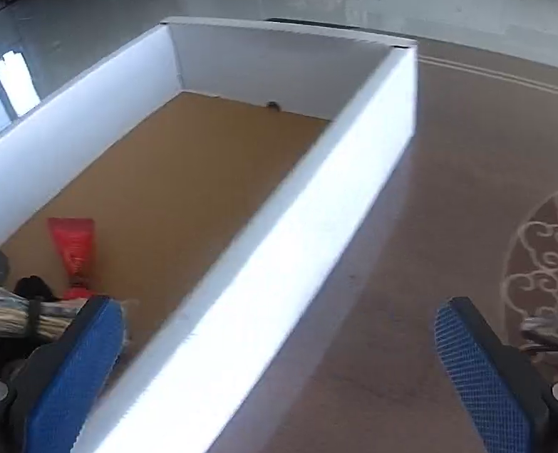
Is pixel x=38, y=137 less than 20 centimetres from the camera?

No

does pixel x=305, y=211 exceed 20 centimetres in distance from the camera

Yes

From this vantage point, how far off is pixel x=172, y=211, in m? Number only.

0.392

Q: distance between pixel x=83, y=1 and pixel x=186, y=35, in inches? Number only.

139.1

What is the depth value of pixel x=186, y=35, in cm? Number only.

49.5

